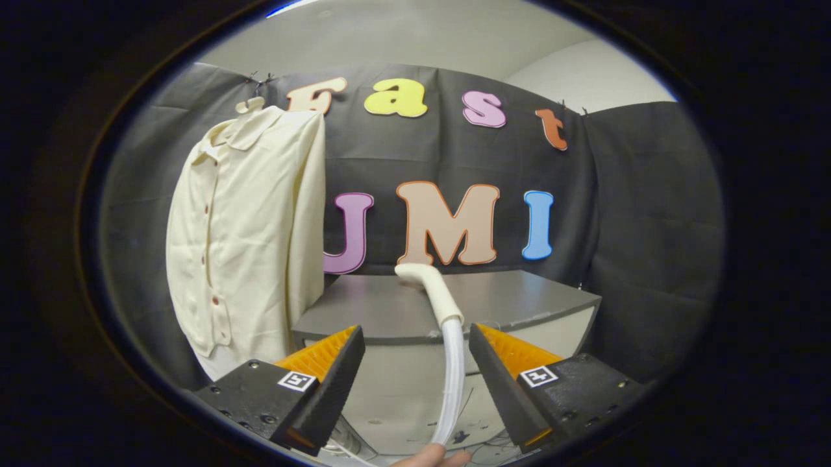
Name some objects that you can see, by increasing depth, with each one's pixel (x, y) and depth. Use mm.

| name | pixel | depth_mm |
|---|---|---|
| yellow letter a | [404, 97] | 606 |
| beige letter M | [429, 215] | 660 |
| blue letter I | [539, 203] | 739 |

